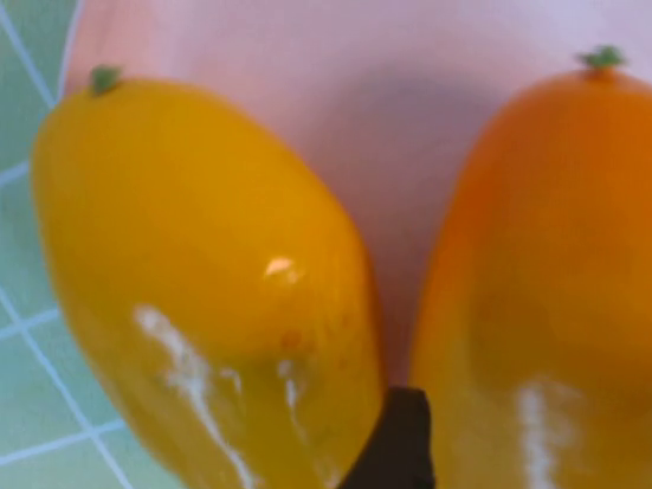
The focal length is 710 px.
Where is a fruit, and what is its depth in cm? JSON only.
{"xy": [208, 265], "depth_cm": 12.8}
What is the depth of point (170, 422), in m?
0.147
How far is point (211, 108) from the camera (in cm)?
13.5
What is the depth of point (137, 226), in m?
0.128
